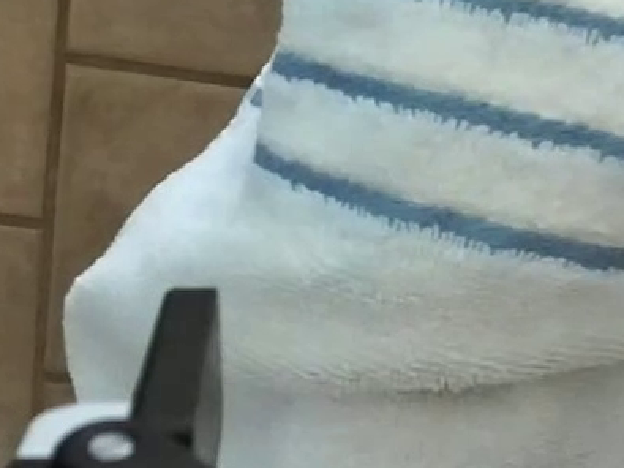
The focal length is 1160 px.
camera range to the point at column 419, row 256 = 9.8 inches
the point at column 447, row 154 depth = 9.7 inches
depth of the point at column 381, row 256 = 9.8 inches
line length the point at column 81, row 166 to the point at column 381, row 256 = 32.9 inches
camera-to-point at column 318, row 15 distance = 10.3 inches
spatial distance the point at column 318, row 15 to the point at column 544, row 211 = 2.6 inches
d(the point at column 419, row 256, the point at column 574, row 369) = 2.6 inches
